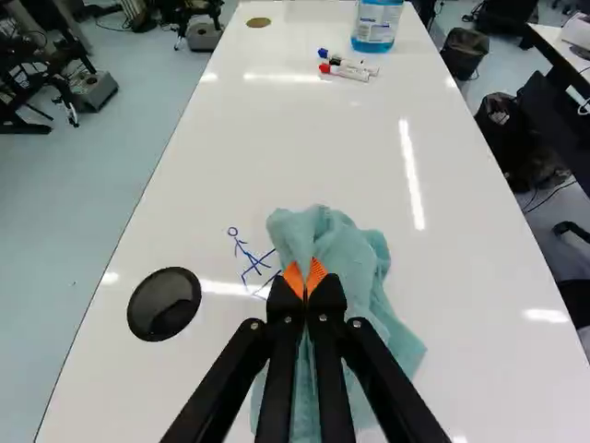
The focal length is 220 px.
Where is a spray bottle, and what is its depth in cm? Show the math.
Pixel: (377, 27)
Edge pixels: (355, 20), (396, 29)
Size in the image = √((396 - 355)² + (29 - 20)²) = 42 px
Real size ≈ 10.4 cm
Distance from the camera = focal length × real size / size in the image = 220 × 10.4 / 42 = 54.5 cm
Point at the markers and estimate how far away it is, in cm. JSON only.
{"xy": [355, 70], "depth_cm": 50.2}
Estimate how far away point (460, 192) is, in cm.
35.2
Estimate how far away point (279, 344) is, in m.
0.112
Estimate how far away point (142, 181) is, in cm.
135.0
